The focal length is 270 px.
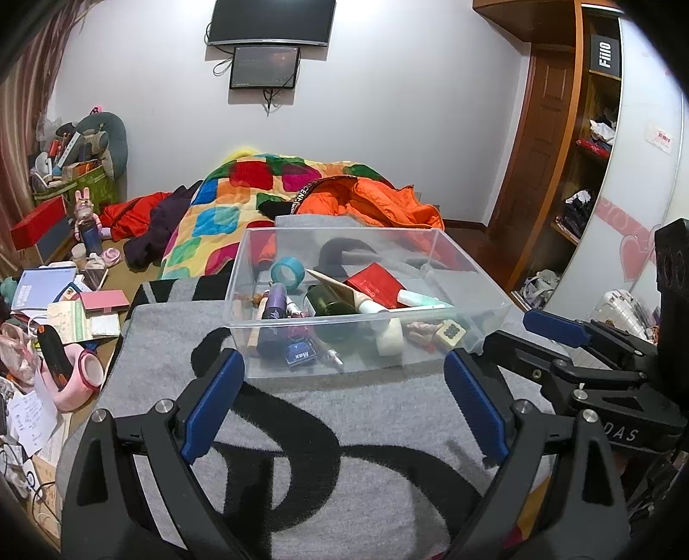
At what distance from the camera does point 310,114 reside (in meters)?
1.470

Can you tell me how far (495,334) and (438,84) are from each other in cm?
207.8

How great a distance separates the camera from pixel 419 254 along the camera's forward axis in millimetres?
362

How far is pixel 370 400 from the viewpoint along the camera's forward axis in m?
0.209

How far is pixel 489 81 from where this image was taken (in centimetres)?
148.3

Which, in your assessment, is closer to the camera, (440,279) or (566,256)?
(440,279)

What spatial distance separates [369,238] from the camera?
1.085 ft

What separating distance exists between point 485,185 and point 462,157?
16.97 inches

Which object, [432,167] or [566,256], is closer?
[566,256]

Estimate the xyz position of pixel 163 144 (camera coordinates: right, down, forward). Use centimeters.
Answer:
(-118.6, -88.1, 126.8)

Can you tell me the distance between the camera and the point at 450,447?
0.171 metres

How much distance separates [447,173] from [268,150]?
1.436 m

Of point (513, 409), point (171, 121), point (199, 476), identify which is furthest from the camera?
point (171, 121)

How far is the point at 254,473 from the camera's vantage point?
0.461 ft

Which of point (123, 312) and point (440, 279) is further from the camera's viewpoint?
point (123, 312)

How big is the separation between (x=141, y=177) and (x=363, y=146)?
160.0 cm

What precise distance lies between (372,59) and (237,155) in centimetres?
110.3

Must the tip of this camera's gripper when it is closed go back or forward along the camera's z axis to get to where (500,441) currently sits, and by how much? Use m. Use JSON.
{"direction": "back", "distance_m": 0.076}

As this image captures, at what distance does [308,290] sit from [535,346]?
8.25 inches

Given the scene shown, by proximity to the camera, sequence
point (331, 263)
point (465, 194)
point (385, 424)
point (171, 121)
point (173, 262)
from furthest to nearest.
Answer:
1. point (465, 194)
2. point (171, 121)
3. point (173, 262)
4. point (331, 263)
5. point (385, 424)

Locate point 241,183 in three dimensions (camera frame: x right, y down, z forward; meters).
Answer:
(-0.332, -0.304, 0.767)

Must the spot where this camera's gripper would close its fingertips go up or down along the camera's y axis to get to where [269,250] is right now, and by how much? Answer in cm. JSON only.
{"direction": "up", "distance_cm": 6.9}

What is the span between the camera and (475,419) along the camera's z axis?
0.240 feet

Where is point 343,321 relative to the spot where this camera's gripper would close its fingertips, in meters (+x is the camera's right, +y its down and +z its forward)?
(0.000, -0.004, 0.056)

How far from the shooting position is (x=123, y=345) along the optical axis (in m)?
0.209

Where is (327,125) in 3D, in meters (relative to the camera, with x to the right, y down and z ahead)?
(-0.115, -1.016, 1.545)

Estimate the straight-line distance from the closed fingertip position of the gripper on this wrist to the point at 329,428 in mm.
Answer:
98
